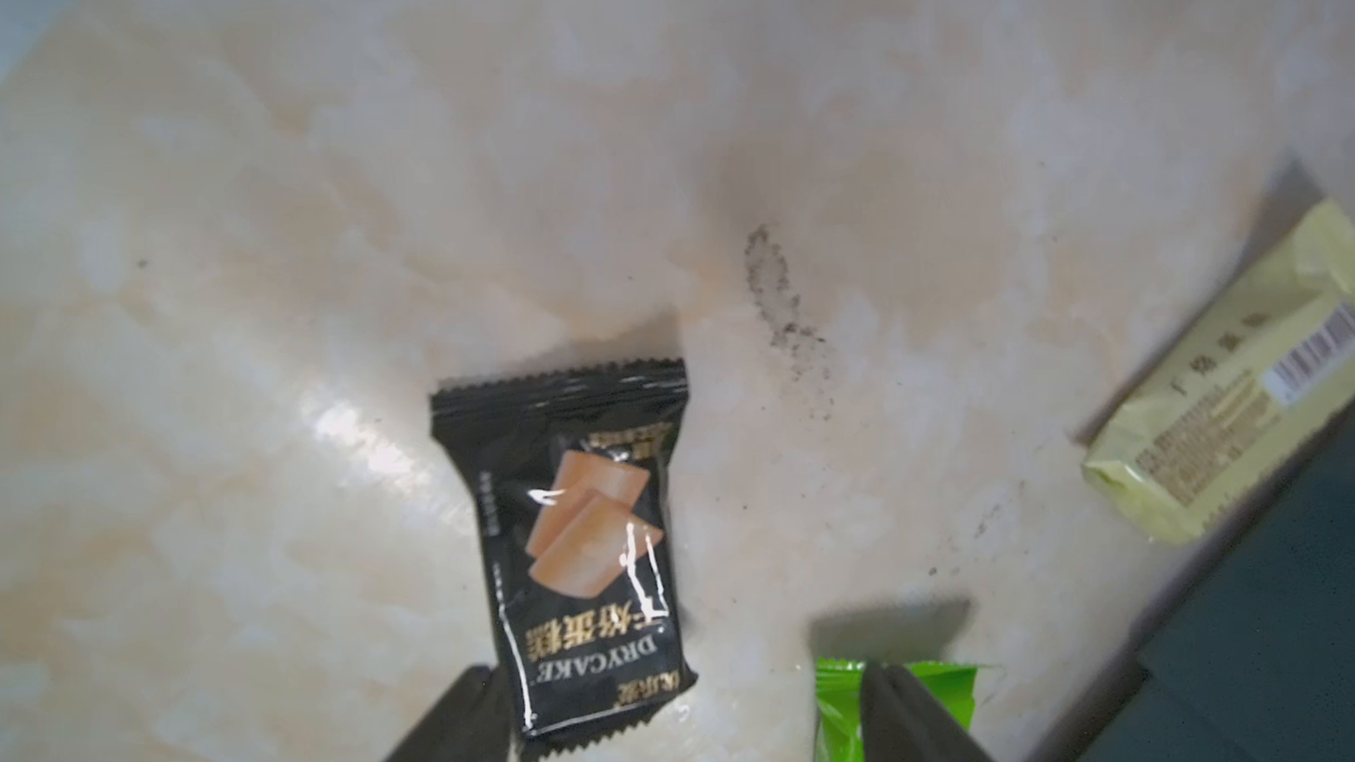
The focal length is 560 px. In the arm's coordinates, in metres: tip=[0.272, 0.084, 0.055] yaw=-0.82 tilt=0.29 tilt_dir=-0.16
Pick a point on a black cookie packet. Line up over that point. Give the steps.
Black cookie packet: at (585, 554)
Going straight down, the gripper lands at: (629, 549)
Gap right in the picture ~ -0.010 m
Gap up in the picture ~ 0.000 m
Picture right, in the arm's axes = (cos(yaw), sin(yaw)) = (cos(-0.82), sin(-0.82)) = (0.682, -0.731)
Picture up, in the arm's axes = (-sin(yaw), cos(yaw)) = (0.731, 0.682)
Move = gap right * picture right + gap up * picture up = -0.010 * (0.682, -0.731) + 0.000 * (0.731, 0.682) = (-0.007, 0.007) m
Goal = tip + move = (0.272, 0.084) + (-0.007, 0.007) = (0.265, 0.091) m
Length of the move = sqrt((-0.007)**2 + 0.007**2) = 0.010 m
Lined up already (within 0.02 m)? 0.010 < 0.02, so yes
